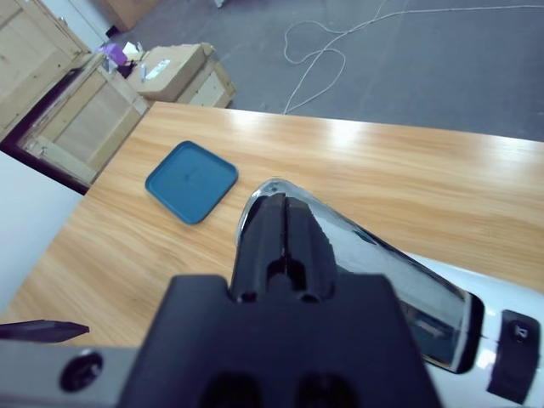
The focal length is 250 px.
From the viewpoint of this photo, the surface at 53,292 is 59 cm away.
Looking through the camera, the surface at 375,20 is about 185 cm away.
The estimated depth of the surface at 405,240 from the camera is 40 cm.
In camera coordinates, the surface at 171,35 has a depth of 290 cm.
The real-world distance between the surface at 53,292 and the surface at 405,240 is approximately 77 cm.
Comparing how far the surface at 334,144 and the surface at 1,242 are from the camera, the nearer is the surface at 334,144.
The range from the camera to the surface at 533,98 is 122 cm.
